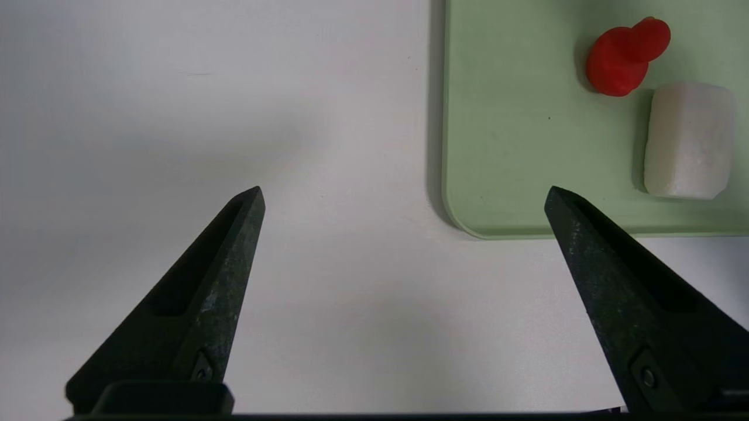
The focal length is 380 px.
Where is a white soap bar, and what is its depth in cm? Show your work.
Position in the image: (693, 110)
Opposite edges: (685, 197), (694, 83)
Size in the image = sqrt((694 - 685)^2 + (197 - 83)^2) = 114 px
Physical size: about 8.4 cm
Depth = focal length * physical size / size in the image = 380 * 8.4 / 114 = 28.0 cm
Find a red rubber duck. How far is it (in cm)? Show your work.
Position in the image: (628, 47)
Opposite edges: (601, 35), (647, 68)
Size in the image = sqrt((647 - 601)^2 + (68 - 35)^2) = 57 px
Physical size: about 4.0 cm
Depth = focal length * physical size / size in the image = 380 * 4.0 / 57 = 26.7 cm
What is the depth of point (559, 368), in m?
0.290
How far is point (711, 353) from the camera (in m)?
0.066
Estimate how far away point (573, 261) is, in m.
0.106
